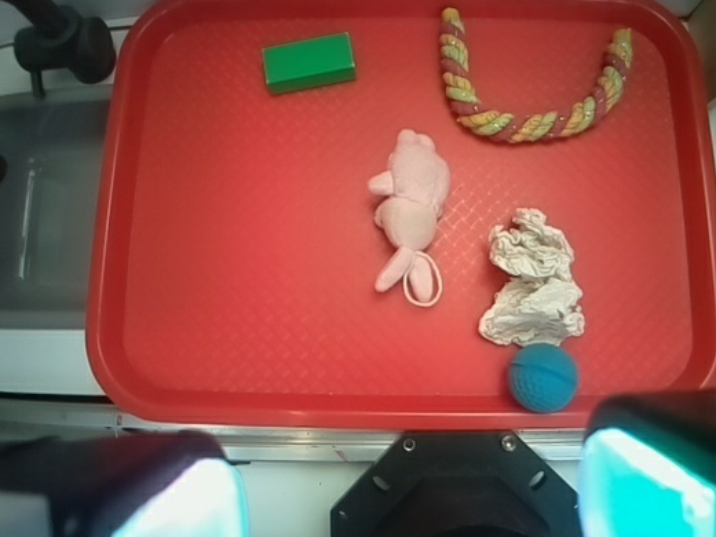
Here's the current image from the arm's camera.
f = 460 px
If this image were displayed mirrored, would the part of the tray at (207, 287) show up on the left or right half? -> right
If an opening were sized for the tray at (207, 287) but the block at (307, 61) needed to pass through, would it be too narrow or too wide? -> too wide
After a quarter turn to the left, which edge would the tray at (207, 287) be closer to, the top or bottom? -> bottom
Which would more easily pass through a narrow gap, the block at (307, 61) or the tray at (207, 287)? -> the block
